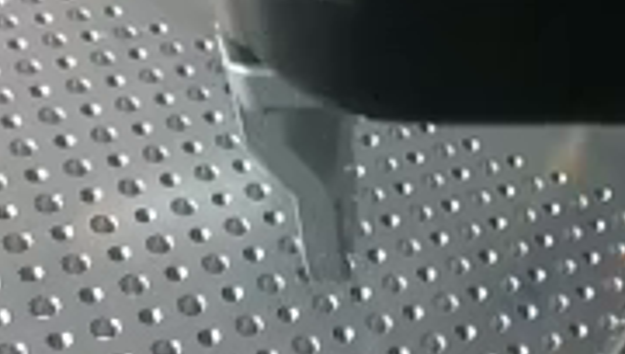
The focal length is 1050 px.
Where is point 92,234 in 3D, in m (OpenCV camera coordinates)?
(-0.074, 0.020, 0.373)

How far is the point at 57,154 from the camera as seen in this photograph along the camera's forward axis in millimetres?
396

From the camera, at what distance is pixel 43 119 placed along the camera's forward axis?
0.412m

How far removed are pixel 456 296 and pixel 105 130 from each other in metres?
0.145

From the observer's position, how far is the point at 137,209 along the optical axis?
383mm

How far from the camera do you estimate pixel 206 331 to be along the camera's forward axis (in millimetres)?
352

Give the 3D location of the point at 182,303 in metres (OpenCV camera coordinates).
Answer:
(-0.043, 0.042, 0.360)

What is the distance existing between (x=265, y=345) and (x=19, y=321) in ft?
0.248

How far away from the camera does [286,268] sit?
37.5 cm

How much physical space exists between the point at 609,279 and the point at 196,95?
0.180 metres

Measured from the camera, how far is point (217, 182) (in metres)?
0.399

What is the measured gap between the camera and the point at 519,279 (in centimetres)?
39.2

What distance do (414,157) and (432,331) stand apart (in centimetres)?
9.1

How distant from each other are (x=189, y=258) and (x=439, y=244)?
0.095 m

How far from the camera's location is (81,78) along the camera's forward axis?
42.7cm

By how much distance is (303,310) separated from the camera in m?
0.363

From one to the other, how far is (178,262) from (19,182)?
0.063 metres

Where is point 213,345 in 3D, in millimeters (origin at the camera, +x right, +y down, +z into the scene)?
(-32, 55, 348)
